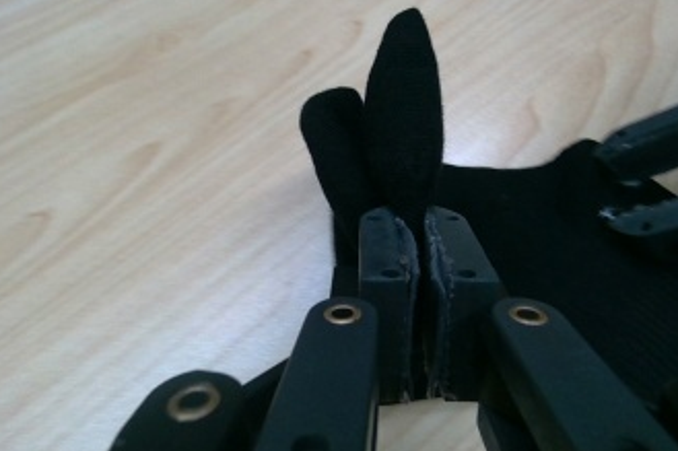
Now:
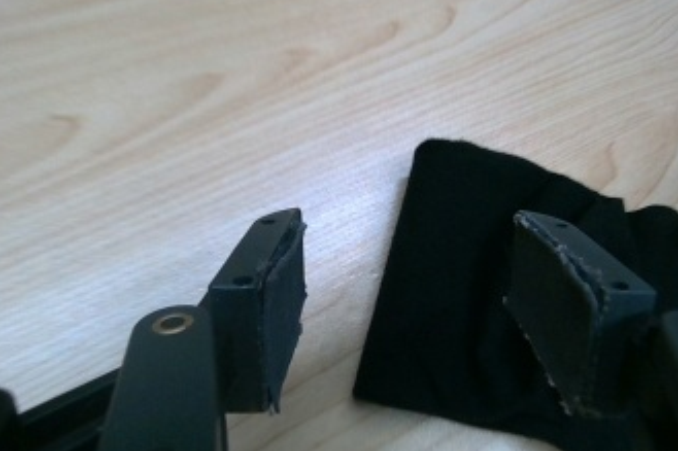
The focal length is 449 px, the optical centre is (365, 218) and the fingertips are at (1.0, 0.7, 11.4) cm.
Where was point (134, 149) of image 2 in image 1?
[96, 223]
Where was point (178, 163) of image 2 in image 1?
[132, 226]
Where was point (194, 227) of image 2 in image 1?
[152, 275]
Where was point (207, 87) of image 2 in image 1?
[149, 156]
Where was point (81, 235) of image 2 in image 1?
[61, 304]
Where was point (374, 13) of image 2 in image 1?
[286, 48]
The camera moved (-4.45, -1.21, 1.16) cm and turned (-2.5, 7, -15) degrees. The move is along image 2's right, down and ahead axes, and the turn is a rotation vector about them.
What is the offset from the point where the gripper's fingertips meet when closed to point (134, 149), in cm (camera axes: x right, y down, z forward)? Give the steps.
In image 1: (96, 223)
Lens distortion: small
Corrected for the turn = (96, 223) rotated by (2.5, -7, 15) degrees = (26, 119)
Shift in x = 26 - 134 = -108 px
Pixels from centre = 26 - 365 = -339 px
Depth = (focal length * move right - pixels from centre * move ahead) / shift = (449 * (-4.45) - (-339) * 1.16) / (-108) = (-1998.05 - (-393.24)) / (-108) = -1604.81 / (-108) = 14.9 cm
Right of the camera = (x - centre x) * depth / focal length = (134 - 365) * 14.9 / 449 = -7.7 cm
Down from the camera = (y - centre y) * depth / focal length = (149 - 218) * 14.9 / 449 = -2.3 cm
From the fingertips = (right, down, depth) - fingertips = (-7.7, -2.3, 14.9) - (1.0, 0.7, 11.4) = (-8.7, -3.0, 3.5) cm
Between the fingers? no
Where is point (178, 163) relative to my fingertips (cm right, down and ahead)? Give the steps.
In image 1: (132, 226)
Lens distortion: small
Corrected for the turn = (132, 226) rotated by (2.5, -7, 15) degrees = (66, 134)
Shift in x = 66 - 178 = -112 px
Pixels from centre = 66 - 365 = -299 px
Depth = (focal length * move right - pixels from centre * move ahead) / shift = (449 * (-4.45) - (-299) * 1.16) / (-112) = (-1998.05 - (-346.84)) / (-112) = -1651.21 / (-112) = 14.7 cm
Right of the camera = (x - centre x) * depth / focal length = (178 - 365) * 14.7 / 449 = -6.1 cm
Down from the camera = (y - centre y) * depth / focal length = (163 - 218) * 14.7 / 449 = -1.8 cm
From the fingertips = (right, down, depth) - fingertips = (-6.1, -1.8, 14.7) - (1.0, 0.7, 11.4) = (-7.1, -2.5, 3.3) cm
Between the fingers? no
